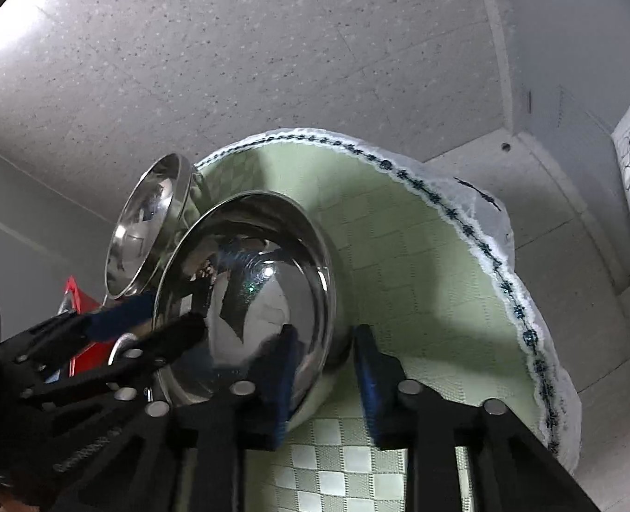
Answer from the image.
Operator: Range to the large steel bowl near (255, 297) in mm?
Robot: 172 millimeters
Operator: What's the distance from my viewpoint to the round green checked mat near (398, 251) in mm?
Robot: 151 millimeters
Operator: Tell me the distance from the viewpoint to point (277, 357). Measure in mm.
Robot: 98 millimeters
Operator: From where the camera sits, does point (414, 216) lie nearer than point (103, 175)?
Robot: yes
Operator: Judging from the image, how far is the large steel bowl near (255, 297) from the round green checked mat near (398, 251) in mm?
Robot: 89 millimeters
